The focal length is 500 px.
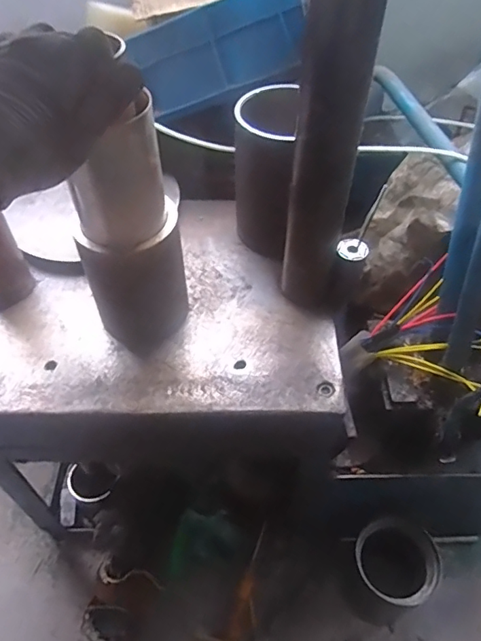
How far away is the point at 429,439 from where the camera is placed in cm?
66.0

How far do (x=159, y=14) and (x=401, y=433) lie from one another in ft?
2.24

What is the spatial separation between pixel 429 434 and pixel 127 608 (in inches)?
20.74

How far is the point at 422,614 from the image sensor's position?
806 millimetres

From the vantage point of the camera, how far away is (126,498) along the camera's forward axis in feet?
2.78

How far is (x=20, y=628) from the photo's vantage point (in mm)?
800

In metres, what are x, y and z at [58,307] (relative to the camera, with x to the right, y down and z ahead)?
(-0.237, -0.017, 0.646)

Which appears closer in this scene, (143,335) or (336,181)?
(336,181)

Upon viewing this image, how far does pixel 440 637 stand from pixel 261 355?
1.869 ft

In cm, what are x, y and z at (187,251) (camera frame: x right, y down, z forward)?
(-7.5, -9.9, 71.1)

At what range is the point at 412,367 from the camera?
0.68 m

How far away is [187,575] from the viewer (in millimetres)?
802

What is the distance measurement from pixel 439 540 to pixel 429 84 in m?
0.95

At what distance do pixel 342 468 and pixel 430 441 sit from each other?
12.5 centimetres

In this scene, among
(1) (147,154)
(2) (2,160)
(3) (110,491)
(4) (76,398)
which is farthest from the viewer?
(3) (110,491)

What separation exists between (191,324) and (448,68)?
0.89 meters

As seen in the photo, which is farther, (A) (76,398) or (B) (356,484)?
(B) (356,484)

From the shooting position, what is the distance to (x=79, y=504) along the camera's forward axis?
89.0 centimetres

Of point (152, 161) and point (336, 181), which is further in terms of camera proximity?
point (336, 181)

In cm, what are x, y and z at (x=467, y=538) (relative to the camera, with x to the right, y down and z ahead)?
(39.4, 37.7, 86.1)

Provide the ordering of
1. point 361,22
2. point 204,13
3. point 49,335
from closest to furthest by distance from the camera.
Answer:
point 361,22 < point 49,335 < point 204,13

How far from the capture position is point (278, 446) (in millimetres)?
668

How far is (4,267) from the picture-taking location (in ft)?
2.09
